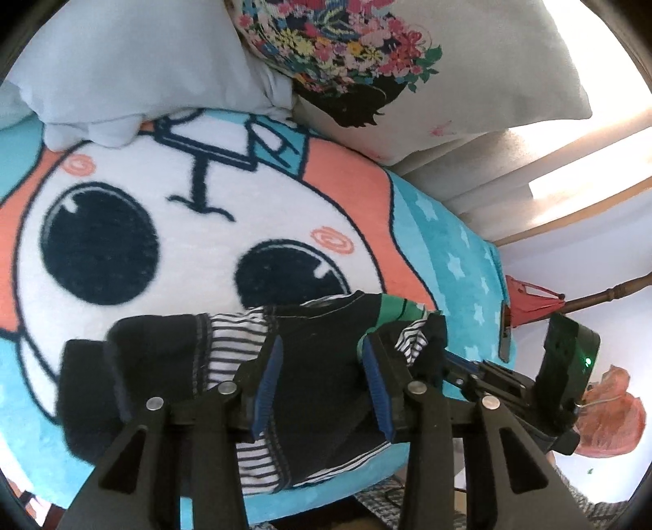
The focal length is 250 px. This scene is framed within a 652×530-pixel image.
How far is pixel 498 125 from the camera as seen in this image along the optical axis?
0.573 ft

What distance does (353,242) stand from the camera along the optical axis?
0.837 feet

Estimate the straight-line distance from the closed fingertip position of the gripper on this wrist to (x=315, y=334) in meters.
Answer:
0.039

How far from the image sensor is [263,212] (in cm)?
20.3

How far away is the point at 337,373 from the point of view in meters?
0.165

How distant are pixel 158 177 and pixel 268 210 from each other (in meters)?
0.100

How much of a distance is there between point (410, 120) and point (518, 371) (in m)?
1.038

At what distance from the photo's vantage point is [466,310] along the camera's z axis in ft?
1.280

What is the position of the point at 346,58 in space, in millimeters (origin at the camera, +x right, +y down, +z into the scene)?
(17, -163, 137)

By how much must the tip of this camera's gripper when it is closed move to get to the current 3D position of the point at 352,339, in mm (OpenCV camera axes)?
(21, 14, 53)

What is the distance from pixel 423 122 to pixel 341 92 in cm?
8.6

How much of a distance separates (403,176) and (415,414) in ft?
1.321

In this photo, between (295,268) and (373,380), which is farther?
(295,268)

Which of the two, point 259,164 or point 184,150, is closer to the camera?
point 184,150

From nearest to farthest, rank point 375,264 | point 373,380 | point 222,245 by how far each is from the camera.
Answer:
1. point 373,380
2. point 222,245
3. point 375,264

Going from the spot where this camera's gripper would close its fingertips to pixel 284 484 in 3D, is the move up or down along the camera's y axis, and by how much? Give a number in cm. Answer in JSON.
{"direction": "down", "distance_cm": 9.6}

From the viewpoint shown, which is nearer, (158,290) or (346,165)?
(158,290)

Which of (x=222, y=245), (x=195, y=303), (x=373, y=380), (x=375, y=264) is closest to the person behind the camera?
(x=373, y=380)

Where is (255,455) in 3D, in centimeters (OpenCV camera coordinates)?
(-3.9, 10.3, 11.3)

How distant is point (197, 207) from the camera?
0.561 ft

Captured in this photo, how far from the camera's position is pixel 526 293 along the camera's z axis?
721mm

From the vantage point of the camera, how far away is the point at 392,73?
0.143 metres

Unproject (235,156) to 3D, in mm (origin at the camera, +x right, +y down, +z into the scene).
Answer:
(-79, -106, 198)

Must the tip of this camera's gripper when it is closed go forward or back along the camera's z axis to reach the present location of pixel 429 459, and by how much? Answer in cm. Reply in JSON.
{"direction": "back", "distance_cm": 8.6}

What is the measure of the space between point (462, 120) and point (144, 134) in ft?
0.961

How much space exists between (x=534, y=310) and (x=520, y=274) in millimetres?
213

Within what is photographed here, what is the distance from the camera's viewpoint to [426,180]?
0.398 m
